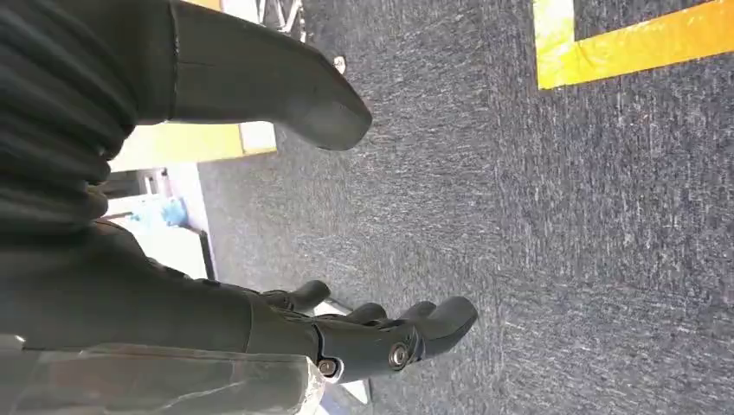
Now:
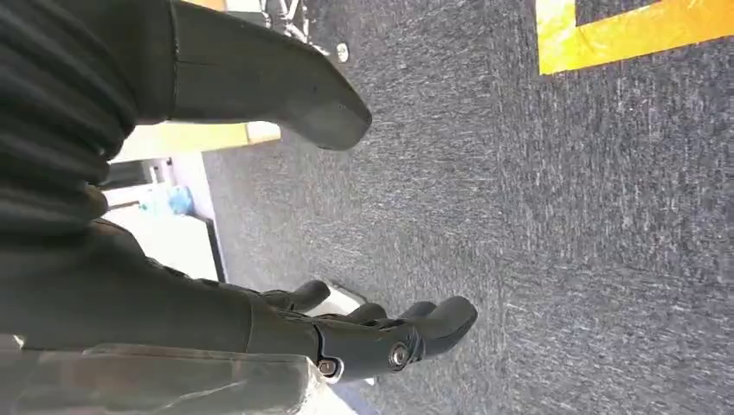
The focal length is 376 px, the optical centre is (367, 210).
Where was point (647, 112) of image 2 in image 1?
[648, 128]
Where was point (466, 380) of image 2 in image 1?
[462, 401]
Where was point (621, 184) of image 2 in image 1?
[622, 200]
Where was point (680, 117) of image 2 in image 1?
[682, 132]
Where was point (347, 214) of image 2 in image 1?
[342, 228]
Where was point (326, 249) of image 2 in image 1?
[320, 263]
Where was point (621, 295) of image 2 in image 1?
[623, 314]
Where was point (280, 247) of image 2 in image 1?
[274, 260]
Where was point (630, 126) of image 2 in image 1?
[631, 142]
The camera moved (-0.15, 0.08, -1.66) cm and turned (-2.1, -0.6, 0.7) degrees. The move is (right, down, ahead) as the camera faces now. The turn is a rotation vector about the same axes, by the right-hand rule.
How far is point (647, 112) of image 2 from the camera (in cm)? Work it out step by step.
Match in image 1: (648, 128)
Lens distortion: small
With the camera's turn undone = (648, 128) rotated by (2.1, 0.6, -0.7) degrees = (656, 109)
Parallax in x = 656 - 647 = 9 px, too small to triangulate
Depth by eye ≈ 49.3 cm
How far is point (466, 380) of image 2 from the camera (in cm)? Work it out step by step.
Match in image 1: (462, 401)
Lens distortion: small
With the camera's turn undone = (462, 401) rotated by (2.1, 0.6, -0.7) degrees = (467, 383)
Parallax in y = 383 - 380 = 3 px, too small to triangulate
Depth by eye ≈ 86.9 cm
